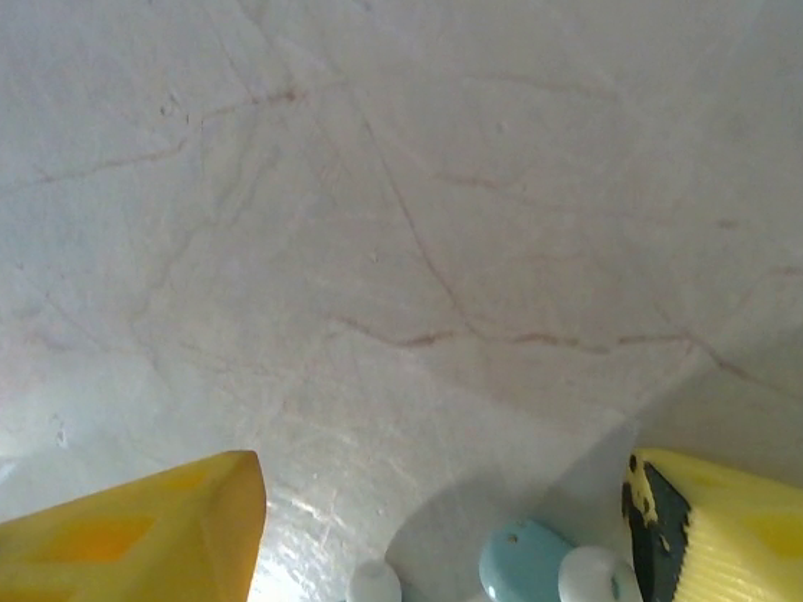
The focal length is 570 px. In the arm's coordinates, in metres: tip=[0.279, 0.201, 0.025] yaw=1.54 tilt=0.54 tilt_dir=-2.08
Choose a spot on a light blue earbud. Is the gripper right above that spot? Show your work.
Light blue earbud: pixel (524, 563)
Spot straight below the gripper: (482, 437)
Offset right in the image ≈ 0.012 m
Offset up in the image ≈ -0.018 m
Image right, in the arm's axes = (cos(yaw), sin(yaw)) = (cos(1.54), sin(1.54)) = (0.031, 1.000)
Image up, in the arm's axes = (-sin(yaw), cos(yaw)) = (-1.000, 0.031)
Move = offset right × image right + offset up × image up = 0.012 × (0.031, 1.000) + (-0.018) × (-1.000, 0.031) = (0.018, 0.011) m
New position = tip + move = (0.279, 0.201) + (0.018, 0.011) = (0.297, 0.212) m
Distance to move = √(0.018² + 0.011²) = 0.021 m
Lined up (within 0.02 m)? 0.021 ≥ 0.02, so no
